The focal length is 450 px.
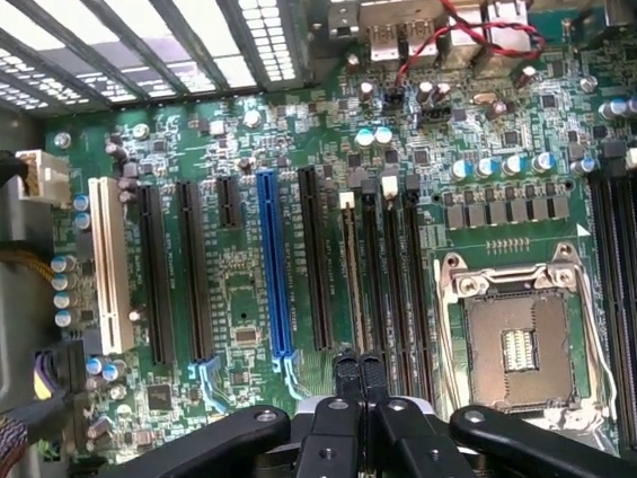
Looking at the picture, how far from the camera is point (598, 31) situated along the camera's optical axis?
0.675 ft

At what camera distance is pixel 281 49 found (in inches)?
7.15

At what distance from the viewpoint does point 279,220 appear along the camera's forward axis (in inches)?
8.62

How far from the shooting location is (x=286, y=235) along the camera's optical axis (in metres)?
0.225

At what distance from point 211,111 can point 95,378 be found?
5.75 inches

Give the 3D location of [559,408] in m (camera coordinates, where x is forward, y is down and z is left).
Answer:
(0.214, 0.083, -0.119)

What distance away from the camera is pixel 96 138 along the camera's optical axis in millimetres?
231

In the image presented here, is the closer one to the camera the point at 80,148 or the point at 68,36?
the point at 68,36

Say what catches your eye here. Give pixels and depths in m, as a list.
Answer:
- square metal processor socket (518,333): 0.216 m
- motherboard (302,195): 0.215 m

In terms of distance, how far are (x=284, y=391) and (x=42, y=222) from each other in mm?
151

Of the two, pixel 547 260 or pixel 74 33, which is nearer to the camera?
pixel 74 33

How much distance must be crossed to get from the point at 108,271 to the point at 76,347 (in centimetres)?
4.4

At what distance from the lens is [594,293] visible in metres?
0.216

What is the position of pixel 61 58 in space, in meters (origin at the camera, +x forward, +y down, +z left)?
(0.175, -0.071, 0.101)

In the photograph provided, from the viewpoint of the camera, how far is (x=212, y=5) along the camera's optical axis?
0.151 meters

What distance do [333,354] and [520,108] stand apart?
155mm

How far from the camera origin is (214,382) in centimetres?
22.4

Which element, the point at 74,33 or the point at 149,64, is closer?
the point at 74,33
